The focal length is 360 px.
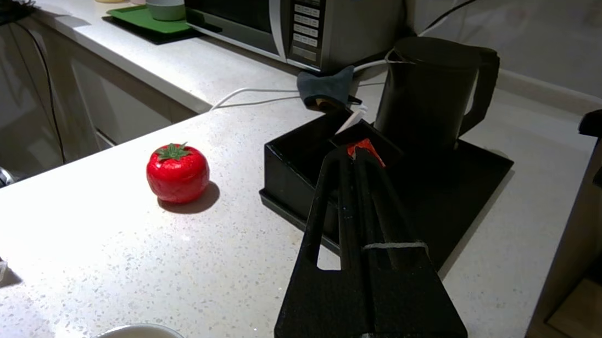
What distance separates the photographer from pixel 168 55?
2.947 feet

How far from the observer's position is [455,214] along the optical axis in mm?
483

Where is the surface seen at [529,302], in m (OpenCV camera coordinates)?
(0.255, 0.149, 0.380)

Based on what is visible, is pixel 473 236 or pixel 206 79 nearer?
pixel 473 236

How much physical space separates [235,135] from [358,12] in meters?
0.408

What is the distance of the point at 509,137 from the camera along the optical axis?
689 millimetres

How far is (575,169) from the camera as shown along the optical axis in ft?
1.999

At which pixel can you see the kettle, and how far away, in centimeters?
[429, 93], 46.4 centimeters

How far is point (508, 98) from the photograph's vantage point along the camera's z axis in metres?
0.838

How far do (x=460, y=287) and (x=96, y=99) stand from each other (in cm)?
121.1

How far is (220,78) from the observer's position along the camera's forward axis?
80.3cm

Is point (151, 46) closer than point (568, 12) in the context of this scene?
No

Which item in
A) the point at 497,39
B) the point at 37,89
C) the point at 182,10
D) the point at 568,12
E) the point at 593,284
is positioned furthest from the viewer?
the point at 37,89

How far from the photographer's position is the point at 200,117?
25.93 inches

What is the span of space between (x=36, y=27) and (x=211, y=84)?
2.880 ft

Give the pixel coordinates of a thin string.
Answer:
(396, 244)

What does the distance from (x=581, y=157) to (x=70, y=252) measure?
2.700ft

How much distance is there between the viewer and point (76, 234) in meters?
0.428

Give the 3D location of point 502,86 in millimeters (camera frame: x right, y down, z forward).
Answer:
(503, -205, 867)
